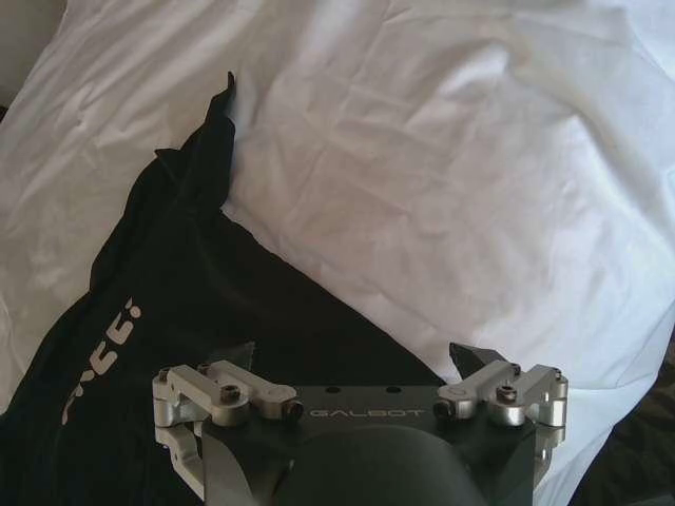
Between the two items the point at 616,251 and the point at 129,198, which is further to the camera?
the point at 129,198

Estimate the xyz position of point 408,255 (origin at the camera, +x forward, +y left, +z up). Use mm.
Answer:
(337, -61, 1)

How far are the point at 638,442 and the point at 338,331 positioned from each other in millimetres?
658

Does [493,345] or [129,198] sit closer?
[493,345]

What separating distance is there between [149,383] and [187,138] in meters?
0.329

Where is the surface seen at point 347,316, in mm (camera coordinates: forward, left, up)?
(347, -12, -51)

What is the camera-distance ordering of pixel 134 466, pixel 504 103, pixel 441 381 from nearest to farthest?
pixel 441 381, pixel 504 103, pixel 134 466

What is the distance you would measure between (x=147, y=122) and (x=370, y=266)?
1.645 feet

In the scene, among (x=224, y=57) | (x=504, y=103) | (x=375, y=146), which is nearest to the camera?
(x=504, y=103)

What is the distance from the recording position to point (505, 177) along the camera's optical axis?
31.7 cm

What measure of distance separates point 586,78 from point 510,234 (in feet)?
0.426

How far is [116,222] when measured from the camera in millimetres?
627

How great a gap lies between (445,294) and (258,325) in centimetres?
17.0

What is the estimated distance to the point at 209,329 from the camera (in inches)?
16.34

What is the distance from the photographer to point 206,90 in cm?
58.1

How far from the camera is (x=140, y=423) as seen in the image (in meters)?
0.434

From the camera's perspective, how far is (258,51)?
49.0 cm

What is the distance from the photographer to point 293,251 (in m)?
0.398

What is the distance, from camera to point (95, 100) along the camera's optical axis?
802 millimetres

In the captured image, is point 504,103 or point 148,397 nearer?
point 504,103

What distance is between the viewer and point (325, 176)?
400mm

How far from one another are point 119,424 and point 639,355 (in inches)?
20.33

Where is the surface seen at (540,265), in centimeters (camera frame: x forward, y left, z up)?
(30.4, -15.3, -0.7)
